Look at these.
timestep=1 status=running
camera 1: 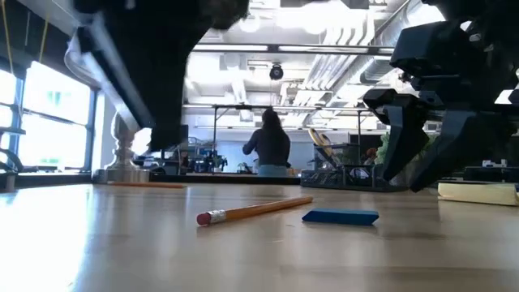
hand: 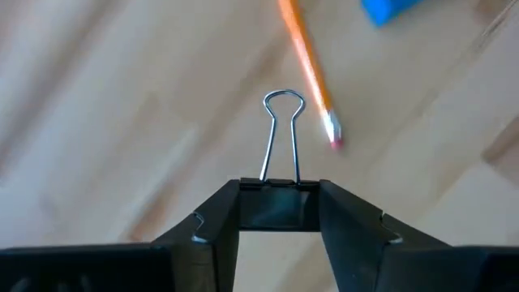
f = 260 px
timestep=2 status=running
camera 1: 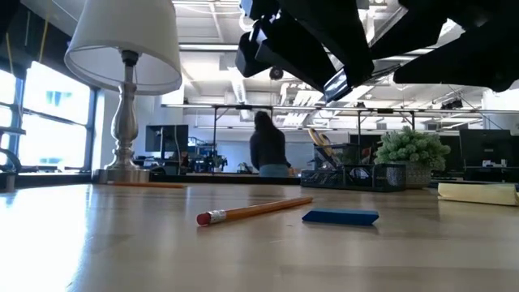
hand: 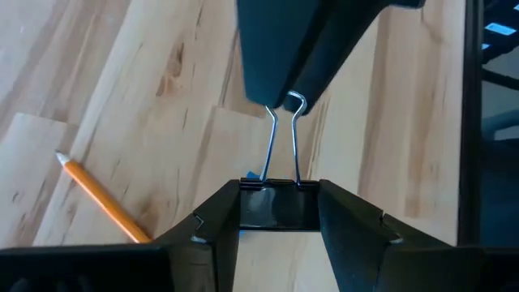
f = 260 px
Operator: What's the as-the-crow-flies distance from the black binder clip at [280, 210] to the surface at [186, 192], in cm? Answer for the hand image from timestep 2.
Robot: 11.8 centimeters
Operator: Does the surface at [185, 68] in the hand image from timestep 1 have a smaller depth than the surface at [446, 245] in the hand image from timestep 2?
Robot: no
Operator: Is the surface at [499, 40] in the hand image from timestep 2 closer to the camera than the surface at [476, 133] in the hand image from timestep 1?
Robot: no
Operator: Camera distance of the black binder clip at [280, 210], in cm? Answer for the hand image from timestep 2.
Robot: 9.8 centimeters
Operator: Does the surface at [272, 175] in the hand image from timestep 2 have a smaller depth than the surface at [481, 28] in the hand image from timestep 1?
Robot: no
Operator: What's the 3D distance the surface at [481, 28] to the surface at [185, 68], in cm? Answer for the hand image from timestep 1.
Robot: 17.3 centimeters
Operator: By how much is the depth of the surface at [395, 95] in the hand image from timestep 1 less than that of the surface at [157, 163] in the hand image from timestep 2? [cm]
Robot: 4.4 centimeters
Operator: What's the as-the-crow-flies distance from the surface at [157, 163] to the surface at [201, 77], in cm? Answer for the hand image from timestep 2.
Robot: 7.9 centimeters
